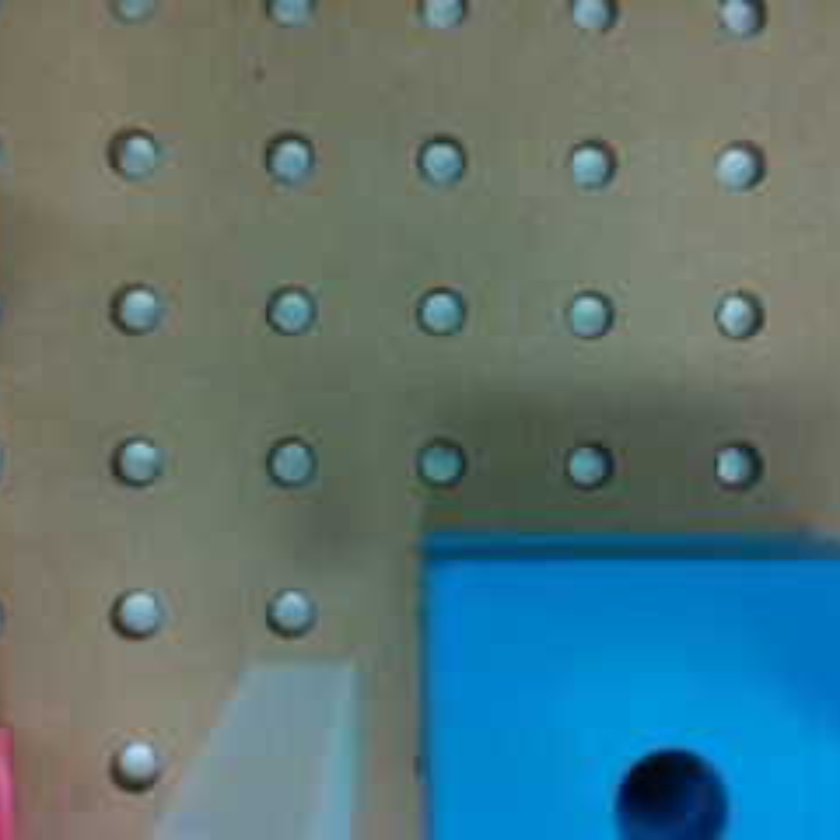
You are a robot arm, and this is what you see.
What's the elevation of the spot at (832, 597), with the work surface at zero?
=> ~30 millimetres
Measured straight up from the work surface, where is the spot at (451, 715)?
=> ~30 millimetres
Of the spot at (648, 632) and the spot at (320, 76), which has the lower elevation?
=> the spot at (320, 76)
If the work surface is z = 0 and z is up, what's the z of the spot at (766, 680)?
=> ~29 millimetres
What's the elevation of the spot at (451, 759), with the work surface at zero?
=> ~30 millimetres
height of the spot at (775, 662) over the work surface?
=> ~30 millimetres
